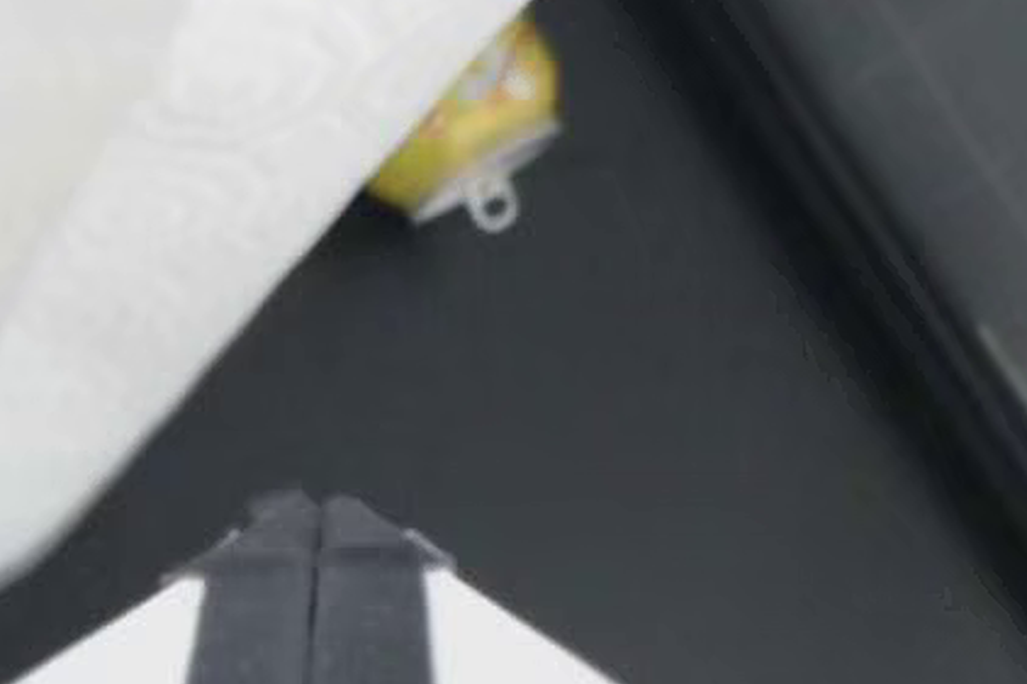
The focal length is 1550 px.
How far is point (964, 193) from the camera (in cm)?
57.8
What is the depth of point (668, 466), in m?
0.504
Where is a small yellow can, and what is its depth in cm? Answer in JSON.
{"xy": [487, 127], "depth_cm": 43.4}
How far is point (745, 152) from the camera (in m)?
0.565
